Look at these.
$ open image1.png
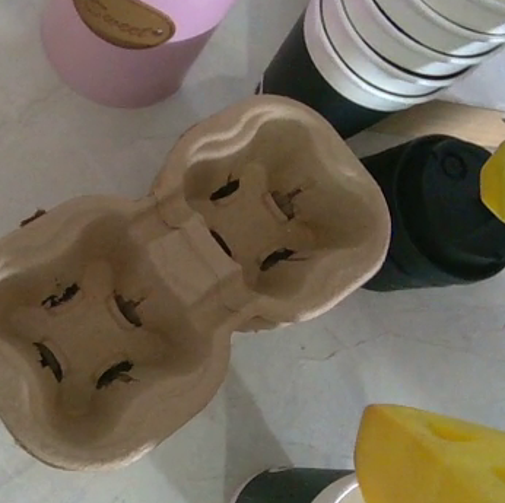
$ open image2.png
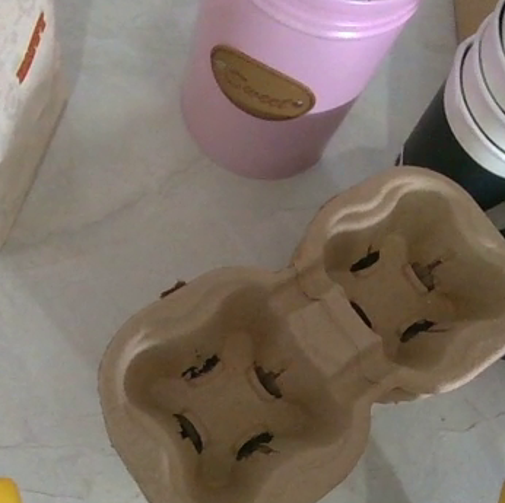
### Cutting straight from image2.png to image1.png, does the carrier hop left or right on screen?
left

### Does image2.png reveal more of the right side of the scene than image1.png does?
no

